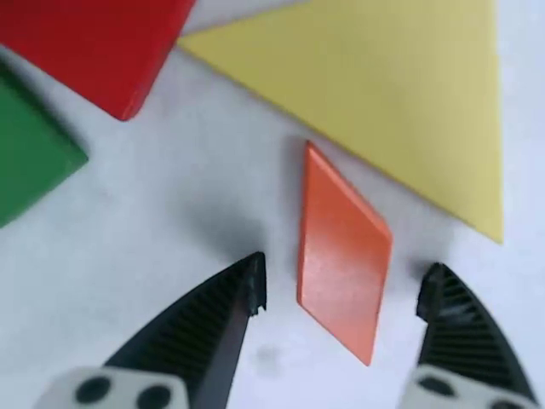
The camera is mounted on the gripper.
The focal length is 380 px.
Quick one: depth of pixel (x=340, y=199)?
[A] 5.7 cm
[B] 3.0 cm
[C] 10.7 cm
[C]
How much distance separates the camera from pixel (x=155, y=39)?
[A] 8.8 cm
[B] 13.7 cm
[A]
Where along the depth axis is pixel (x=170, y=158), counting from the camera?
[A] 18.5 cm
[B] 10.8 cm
[B]
